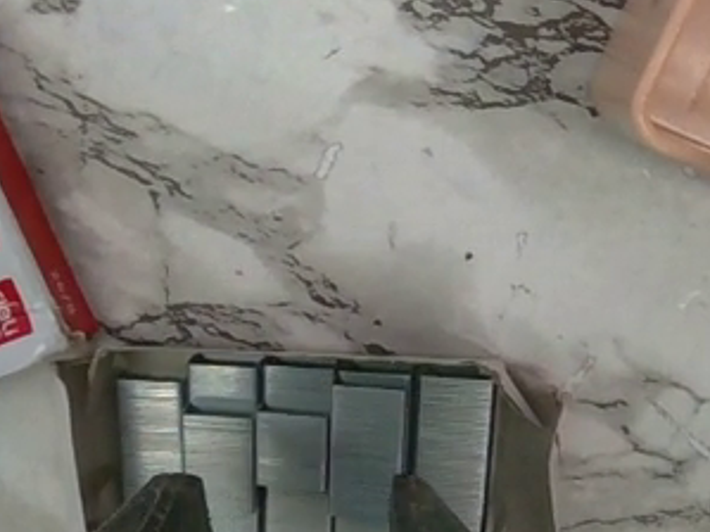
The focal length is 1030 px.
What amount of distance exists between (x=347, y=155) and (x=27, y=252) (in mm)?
55

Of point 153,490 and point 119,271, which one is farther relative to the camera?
point 119,271

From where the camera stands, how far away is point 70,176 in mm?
180

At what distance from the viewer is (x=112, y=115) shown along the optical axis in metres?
0.18

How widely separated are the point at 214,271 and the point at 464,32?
5.8cm

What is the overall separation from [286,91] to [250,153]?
0.01m

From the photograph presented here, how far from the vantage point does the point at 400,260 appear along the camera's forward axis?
0.18 metres

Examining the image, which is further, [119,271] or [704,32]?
[119,271]

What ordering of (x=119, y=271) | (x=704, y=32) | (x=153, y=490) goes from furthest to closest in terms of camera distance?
(x=119, y=271) > (x=704, y=32) > (x=153, y=490)

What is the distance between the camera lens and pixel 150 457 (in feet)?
0.59

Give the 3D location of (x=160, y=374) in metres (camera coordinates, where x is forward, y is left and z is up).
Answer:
(0.179, 0.034, -0.019)

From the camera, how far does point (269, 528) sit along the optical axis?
18.2 centimetres

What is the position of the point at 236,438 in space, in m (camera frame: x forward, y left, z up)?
(0.177, 0.021, -0.030)

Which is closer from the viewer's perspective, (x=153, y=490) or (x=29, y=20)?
(x=153, y=490)

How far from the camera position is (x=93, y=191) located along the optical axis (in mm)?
180

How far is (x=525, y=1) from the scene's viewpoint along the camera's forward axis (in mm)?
167

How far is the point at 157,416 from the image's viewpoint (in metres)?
0.18

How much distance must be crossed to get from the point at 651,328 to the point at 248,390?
70 mm

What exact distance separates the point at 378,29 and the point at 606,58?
0.04m

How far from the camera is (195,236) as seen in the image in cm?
18.0

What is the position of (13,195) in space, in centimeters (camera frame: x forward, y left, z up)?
(16.8, 5.6, 1.1)

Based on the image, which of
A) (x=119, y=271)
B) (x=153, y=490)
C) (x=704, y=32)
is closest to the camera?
(x=153, y=490)

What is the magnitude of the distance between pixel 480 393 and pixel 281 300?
0.04m
